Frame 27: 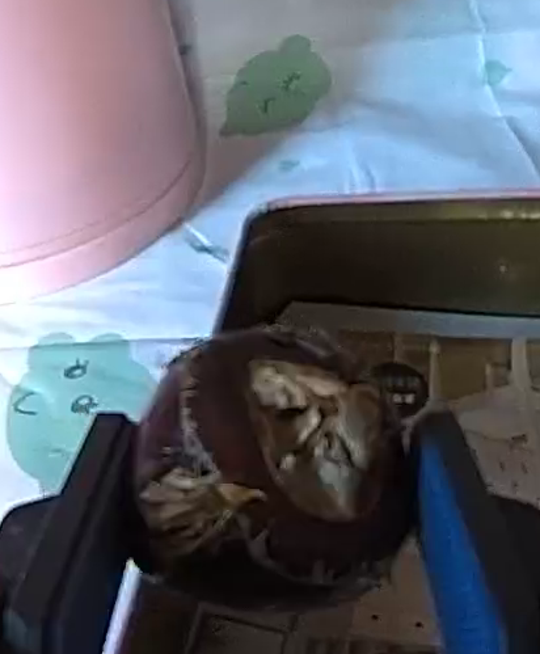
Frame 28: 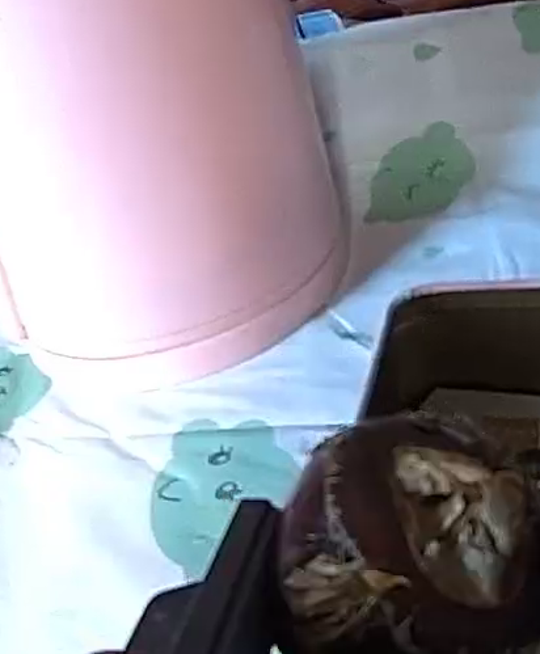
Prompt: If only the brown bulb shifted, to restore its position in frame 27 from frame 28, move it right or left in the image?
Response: Left

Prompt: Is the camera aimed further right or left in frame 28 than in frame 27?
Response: Left

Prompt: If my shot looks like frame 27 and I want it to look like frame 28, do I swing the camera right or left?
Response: Left

